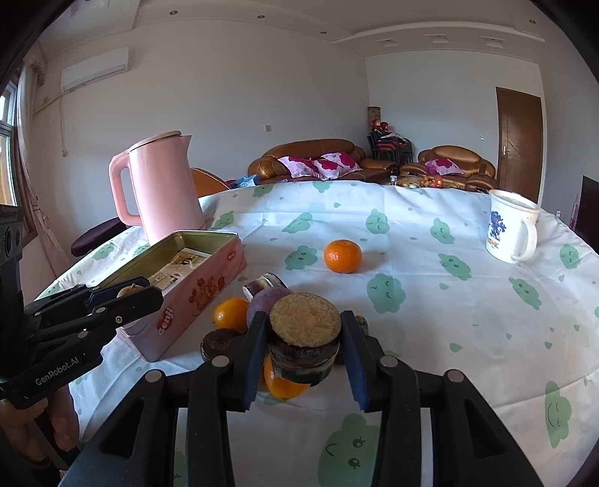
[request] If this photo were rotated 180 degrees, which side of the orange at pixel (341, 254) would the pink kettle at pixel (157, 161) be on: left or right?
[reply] right
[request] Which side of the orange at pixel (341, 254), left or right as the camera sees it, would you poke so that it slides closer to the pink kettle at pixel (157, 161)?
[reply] right
